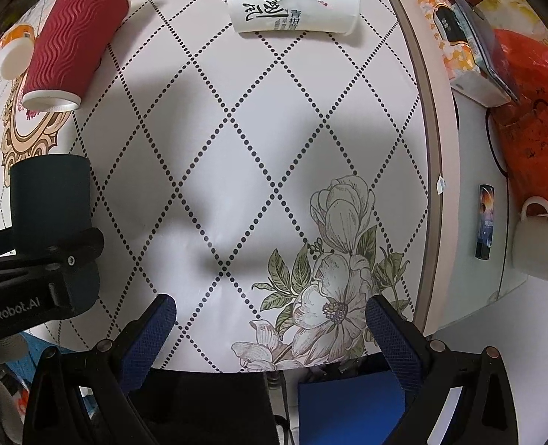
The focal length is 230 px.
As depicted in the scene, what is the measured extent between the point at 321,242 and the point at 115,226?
15.6cm

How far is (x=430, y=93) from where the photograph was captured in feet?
0.529

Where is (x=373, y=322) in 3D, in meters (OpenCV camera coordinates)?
(0.048, 0.047, 0.094)

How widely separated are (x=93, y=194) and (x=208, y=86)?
4.84 inches

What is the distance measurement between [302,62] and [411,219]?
0.511 feet

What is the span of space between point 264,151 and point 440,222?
168 millimetres

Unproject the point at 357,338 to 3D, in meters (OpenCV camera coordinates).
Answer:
(0.072, 0.099, 0.169)

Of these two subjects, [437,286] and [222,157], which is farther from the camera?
[437,286]

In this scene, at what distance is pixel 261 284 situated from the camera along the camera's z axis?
159 mm

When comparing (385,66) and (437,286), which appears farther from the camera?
(437,286)

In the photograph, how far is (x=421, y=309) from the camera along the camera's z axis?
0.176 meters

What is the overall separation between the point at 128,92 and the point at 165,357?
8.83 inches

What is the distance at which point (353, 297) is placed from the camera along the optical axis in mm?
167

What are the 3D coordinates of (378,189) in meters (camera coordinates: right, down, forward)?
(0.080, -0.026, 0.162)

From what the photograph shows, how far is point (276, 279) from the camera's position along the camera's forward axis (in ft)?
0.523

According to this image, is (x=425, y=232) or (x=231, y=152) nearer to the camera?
(x=231, y=152)

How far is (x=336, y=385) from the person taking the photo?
451 millimetres

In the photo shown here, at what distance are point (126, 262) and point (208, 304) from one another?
0.072 m

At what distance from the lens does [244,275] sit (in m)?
0.156

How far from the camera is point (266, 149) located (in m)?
0.152

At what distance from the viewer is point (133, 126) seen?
140mm
